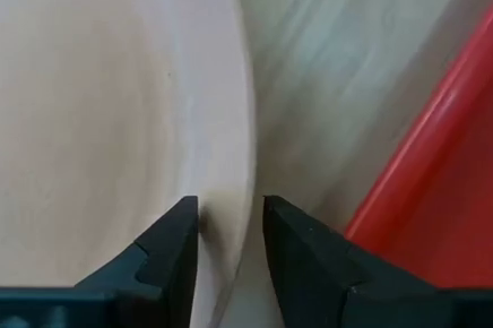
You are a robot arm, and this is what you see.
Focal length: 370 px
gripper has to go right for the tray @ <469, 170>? yes
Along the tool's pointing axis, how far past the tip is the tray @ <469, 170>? Looks like 0.013 metres.
